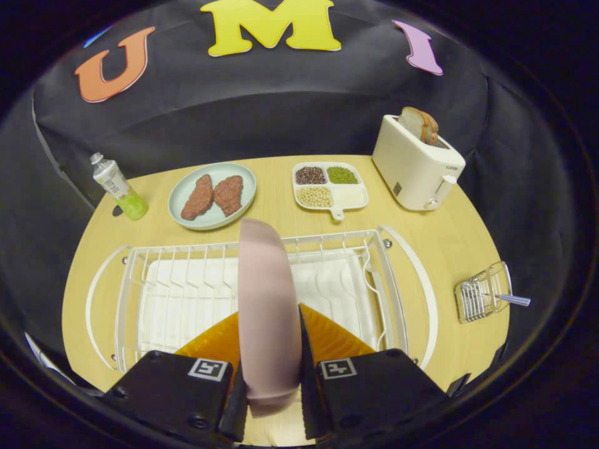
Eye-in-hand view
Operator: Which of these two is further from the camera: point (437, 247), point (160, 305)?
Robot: point (437, 247)
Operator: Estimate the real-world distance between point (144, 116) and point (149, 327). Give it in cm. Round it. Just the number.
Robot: 60
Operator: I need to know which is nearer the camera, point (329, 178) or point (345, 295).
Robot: point (345, 295)
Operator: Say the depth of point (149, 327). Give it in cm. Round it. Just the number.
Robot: 22
